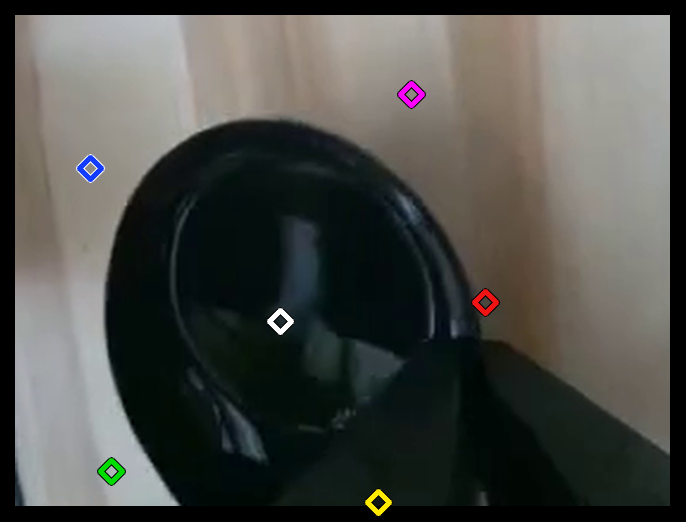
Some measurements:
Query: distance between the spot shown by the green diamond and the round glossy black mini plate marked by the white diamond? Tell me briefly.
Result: About 4.6 centimetres apart.
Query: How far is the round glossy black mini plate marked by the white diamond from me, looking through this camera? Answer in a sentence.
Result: It's about 11.4 centimetres away.
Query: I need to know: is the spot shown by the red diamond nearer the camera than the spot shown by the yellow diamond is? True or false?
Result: False.
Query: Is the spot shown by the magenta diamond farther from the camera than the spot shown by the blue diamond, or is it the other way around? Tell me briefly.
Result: Farther: the spot shown by the blue diamond
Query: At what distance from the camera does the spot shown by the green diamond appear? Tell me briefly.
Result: Close to 13.5 centimetres.
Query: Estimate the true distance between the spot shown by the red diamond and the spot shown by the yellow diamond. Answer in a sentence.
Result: I get 4.3 centimetres.
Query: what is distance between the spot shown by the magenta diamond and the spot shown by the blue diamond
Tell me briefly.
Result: approx 5.6 centimetres
